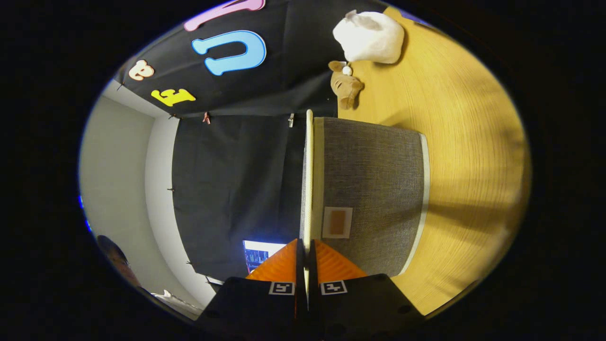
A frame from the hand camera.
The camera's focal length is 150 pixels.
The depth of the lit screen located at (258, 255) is one hundred three centimetres.
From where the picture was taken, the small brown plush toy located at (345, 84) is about thirty-eight centimetres away.
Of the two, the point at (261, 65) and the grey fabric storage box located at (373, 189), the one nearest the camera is the grey fabric storage box located at (373, 189).
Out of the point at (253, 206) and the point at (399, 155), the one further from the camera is the point at (253, 206).
